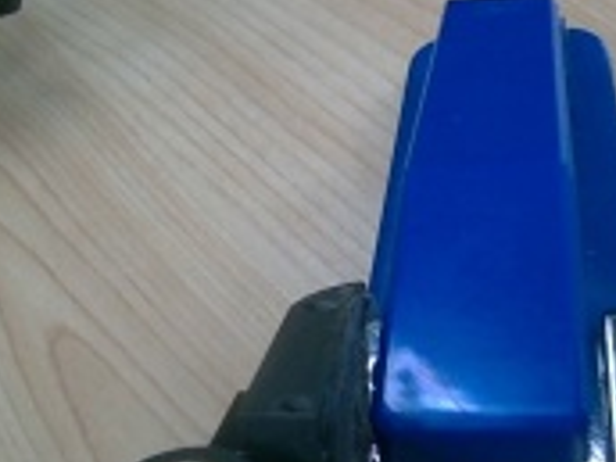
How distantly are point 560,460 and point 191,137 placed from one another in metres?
0.142

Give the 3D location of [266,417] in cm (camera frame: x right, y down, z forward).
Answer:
(-0.4, 1.7, 7.2)

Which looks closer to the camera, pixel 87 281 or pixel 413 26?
pixel 87 281

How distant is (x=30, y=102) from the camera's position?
238 mm

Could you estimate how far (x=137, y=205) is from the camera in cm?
20.2

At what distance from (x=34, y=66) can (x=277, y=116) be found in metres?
0.083

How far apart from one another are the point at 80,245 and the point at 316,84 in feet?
0.235

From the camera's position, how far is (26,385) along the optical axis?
177 mm

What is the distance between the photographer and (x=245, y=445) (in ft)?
0.236

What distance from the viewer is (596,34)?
18.3 cm

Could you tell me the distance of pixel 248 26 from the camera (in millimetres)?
236

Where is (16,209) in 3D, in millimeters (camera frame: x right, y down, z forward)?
(-71, -5, 213)

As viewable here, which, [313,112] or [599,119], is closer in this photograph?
[599,119]

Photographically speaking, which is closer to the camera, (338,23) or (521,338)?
(521,338)

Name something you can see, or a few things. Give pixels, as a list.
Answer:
- stapler (506, 270)

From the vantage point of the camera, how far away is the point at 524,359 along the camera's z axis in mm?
87

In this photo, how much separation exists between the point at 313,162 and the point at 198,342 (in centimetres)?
5.3

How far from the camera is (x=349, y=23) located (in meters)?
0.225
